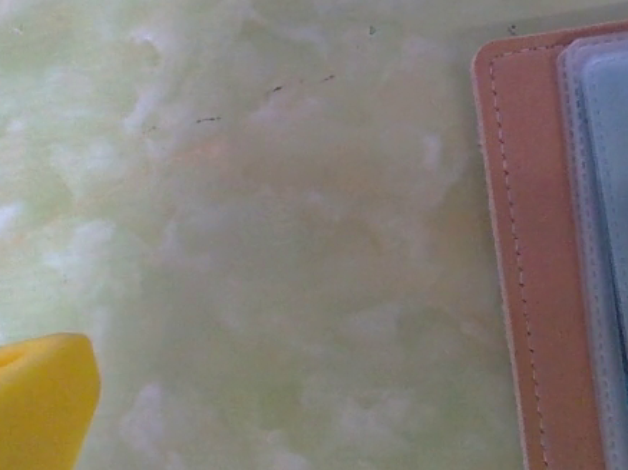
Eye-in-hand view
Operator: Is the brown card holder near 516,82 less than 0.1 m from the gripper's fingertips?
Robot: Yes
